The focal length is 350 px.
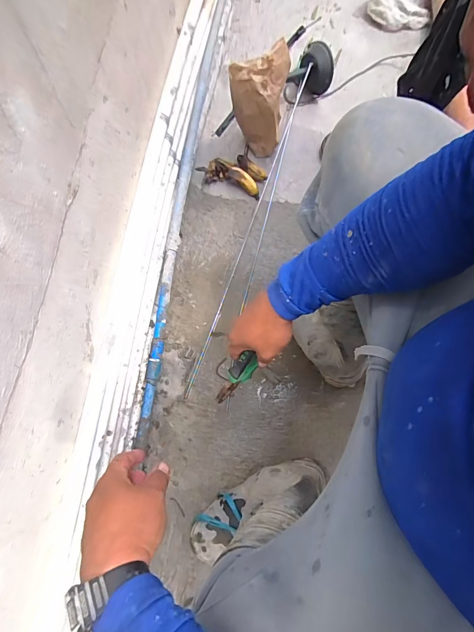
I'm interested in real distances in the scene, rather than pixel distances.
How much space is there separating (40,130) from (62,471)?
0.43 m

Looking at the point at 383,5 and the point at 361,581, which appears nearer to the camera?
the point at 361,581

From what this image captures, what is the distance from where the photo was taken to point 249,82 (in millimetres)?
765

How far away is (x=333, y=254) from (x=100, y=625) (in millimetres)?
381

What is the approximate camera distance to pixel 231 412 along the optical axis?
0.77 m

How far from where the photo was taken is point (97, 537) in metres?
0.29

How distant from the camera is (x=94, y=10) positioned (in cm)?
43.4

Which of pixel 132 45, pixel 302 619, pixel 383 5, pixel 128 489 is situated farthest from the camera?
pixel 383 5

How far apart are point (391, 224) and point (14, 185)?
1.182ft

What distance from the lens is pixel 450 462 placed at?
25.1cm

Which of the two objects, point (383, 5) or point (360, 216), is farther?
point (383, 5)

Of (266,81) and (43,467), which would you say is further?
(266,81)

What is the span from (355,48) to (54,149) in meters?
1.05

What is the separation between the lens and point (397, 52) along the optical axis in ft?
3.44

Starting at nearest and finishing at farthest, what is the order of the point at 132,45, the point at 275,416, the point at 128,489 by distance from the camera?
the point at 128,489 → the point at 132,45 → the point at 275,416

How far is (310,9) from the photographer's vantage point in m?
1.09

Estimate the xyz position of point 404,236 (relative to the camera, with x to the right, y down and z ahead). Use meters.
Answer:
(0.159, -0.073, 0.333)

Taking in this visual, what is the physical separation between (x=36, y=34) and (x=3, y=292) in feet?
0.80

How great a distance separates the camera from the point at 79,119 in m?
0.43

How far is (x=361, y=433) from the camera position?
14.83 inches

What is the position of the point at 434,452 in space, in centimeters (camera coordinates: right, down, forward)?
(15.4, 10.7, 26.6)

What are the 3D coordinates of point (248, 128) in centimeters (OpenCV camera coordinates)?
(3.0, -46.1, 88.7)

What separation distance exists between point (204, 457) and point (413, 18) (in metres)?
1.39
